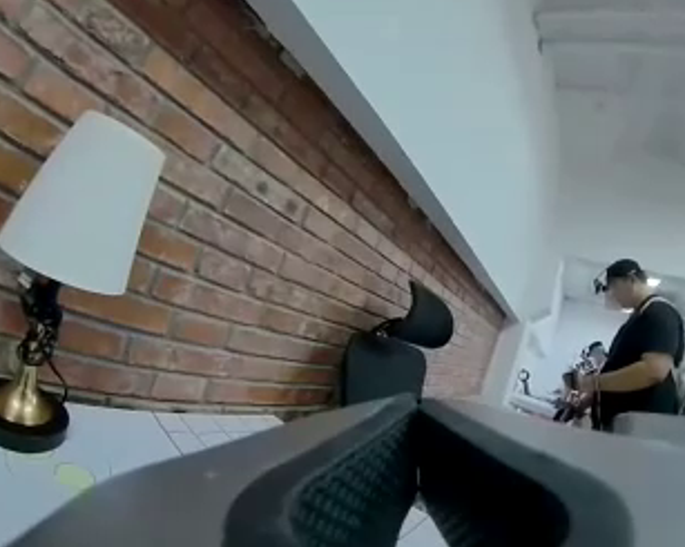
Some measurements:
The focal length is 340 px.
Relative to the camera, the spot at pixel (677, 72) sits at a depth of 130.6cm.
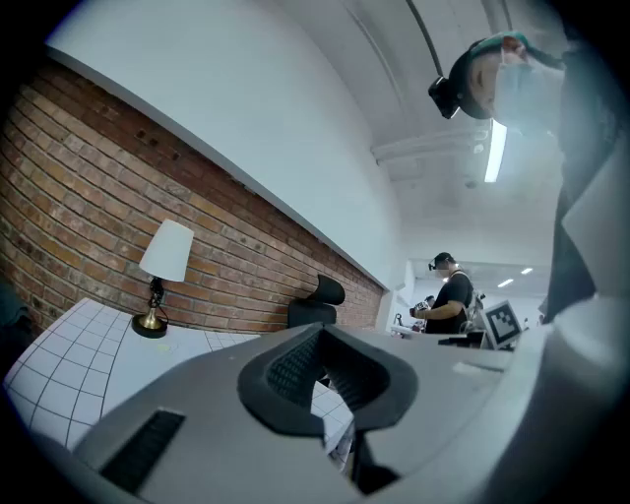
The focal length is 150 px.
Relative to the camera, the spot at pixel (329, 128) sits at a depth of 92.2cm.
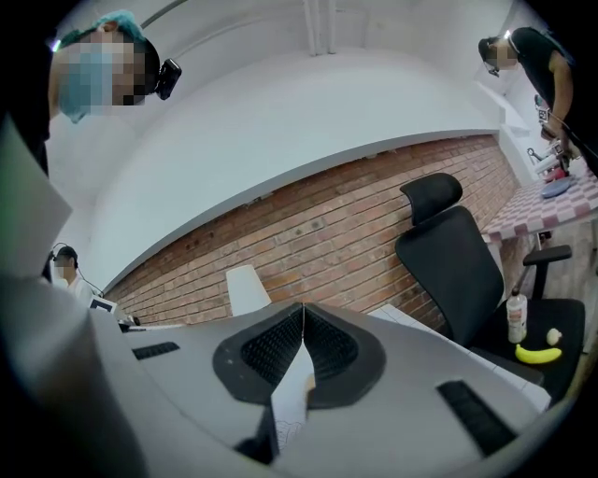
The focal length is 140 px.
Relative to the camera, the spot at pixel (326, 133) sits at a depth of 57.5cm.
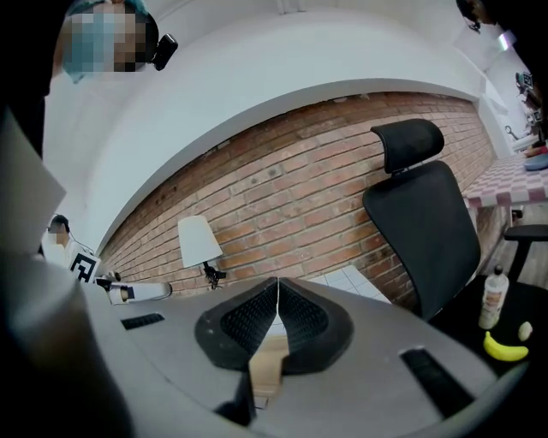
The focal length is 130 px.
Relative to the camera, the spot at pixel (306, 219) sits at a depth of 49.6cm.
